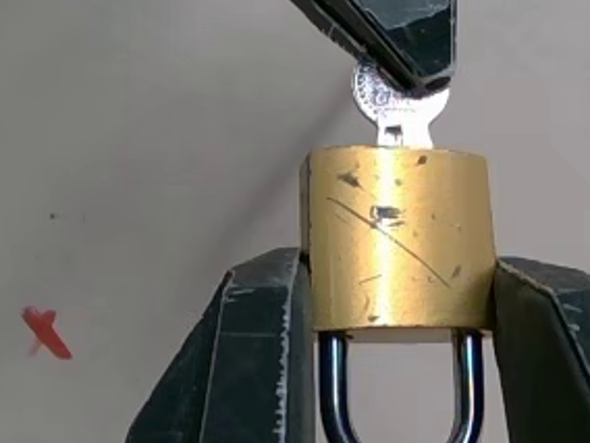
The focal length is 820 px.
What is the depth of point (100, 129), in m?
0.231
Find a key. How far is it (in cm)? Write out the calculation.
Pixel: (397, 111)
Edge pixels: (356, 99), (433, 122)
Span in pixels = √((433 − 356)² + (122 − 99)²) = 80 px
Real span ≈ 1.2 cm
Depth = focal length × real span / span in pixels = 820 × 1.2 / 80 = 12.3 cm
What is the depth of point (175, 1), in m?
0.264
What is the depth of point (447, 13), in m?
0.114
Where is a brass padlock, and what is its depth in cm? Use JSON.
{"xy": [397, 244], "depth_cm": 10.7}
